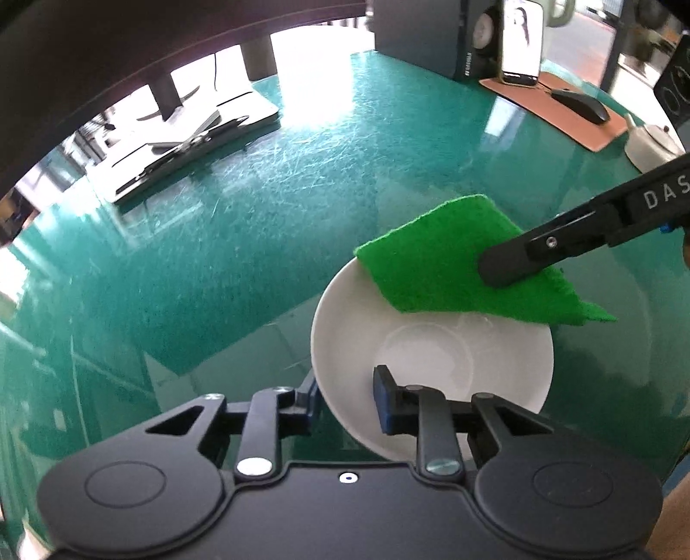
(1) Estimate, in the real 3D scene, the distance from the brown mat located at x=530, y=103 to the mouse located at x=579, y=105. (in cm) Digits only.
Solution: 9.0
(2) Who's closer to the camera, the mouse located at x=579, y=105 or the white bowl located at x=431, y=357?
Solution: white bowl
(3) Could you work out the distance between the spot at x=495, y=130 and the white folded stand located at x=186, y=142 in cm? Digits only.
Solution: 34.7
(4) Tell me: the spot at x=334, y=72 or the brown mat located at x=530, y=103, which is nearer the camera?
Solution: brown mat located at x=530, y=103
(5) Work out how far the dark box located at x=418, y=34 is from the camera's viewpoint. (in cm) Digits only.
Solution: 35.9
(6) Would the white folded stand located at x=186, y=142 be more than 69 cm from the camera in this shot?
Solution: Nope.
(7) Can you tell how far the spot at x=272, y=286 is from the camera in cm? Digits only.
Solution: 21.3
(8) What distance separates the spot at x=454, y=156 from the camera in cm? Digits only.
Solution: 27.6
